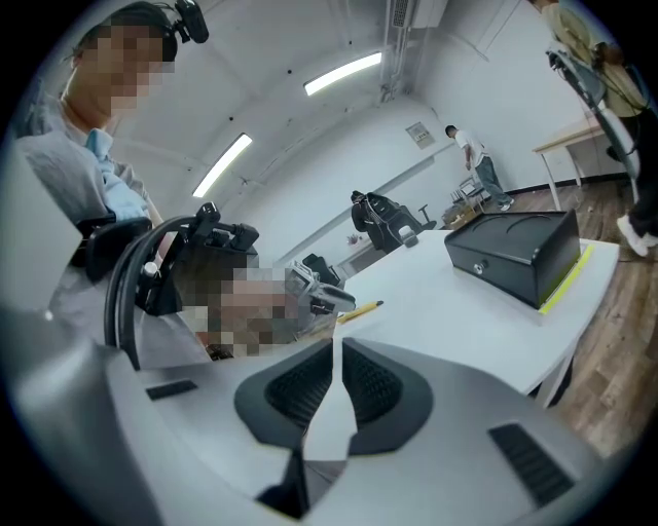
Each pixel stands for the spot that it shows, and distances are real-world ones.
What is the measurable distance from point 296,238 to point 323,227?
0.581 meters

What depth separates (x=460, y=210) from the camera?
2330mm

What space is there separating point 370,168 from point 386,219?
6.103ft

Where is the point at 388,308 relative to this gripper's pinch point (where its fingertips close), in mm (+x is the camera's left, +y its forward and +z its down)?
(-163, 305, 75)

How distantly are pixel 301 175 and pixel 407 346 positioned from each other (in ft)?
10.563

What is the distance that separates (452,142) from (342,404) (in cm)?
423.4

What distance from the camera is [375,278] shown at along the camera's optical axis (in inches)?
26.75

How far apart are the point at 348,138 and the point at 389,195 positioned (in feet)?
4.551

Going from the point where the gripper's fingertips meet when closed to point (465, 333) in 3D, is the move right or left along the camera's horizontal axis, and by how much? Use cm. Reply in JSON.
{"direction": "right", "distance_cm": 21.8}

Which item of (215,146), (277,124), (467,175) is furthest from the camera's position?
(467,175)

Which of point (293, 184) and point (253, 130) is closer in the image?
point (253, 130)

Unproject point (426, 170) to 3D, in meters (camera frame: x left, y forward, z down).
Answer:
(-1.845, 2.524, -1.825)

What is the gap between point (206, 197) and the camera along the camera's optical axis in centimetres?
225.0

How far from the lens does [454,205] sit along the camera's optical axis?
2.510 metres

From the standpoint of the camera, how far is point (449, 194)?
2559 mm

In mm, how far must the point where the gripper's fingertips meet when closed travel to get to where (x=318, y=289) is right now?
270

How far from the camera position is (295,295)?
35.4cm

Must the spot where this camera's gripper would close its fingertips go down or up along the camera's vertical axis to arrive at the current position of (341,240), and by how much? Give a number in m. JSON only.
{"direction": "up", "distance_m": 0.480}

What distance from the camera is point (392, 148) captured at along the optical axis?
249.2 centimetres

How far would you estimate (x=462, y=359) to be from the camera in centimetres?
16.0

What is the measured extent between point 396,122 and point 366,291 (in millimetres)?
3572

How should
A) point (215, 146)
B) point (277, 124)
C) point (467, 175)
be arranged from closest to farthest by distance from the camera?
point (215, 146) → point (277, 124) → point (467, 175)

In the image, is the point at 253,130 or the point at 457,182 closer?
the point at 253,130

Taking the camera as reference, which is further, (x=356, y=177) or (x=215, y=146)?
(x=356, y=177)

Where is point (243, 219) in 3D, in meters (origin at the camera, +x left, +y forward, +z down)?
(1.929, 3.065, -0.950)

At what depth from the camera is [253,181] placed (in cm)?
258.9

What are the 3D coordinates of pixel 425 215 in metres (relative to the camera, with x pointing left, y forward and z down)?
(-1.528, 2.284, -0.785)
